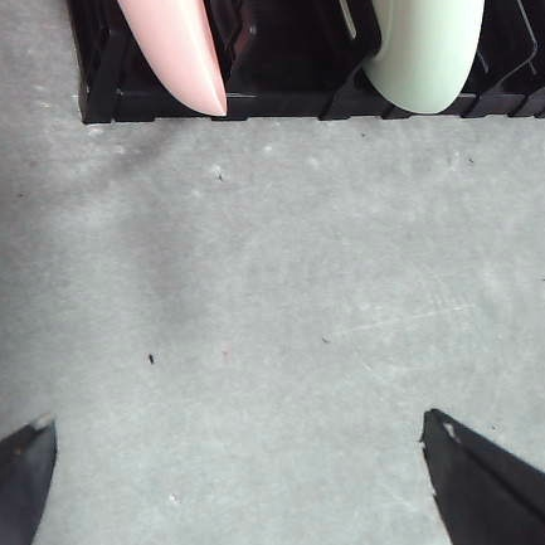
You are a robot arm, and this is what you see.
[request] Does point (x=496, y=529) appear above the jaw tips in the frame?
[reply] no
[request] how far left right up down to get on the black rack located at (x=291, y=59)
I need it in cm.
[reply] 3.3cm to the right and 8.3cm up
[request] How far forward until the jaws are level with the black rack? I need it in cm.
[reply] 32.0cm
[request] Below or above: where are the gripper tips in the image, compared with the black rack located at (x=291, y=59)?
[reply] below
